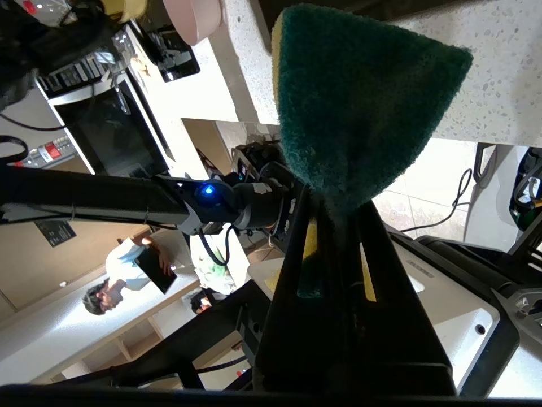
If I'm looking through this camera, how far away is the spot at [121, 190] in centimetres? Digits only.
53.4
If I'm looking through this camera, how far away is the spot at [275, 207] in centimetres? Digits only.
68.4
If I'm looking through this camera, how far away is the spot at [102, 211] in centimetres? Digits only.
52.7
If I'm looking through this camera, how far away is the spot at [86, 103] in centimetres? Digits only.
126.5
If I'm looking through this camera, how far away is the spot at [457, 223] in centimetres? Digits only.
122.8
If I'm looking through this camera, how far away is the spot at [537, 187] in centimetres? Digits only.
88.8
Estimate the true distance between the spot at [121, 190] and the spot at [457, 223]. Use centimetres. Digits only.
111.3
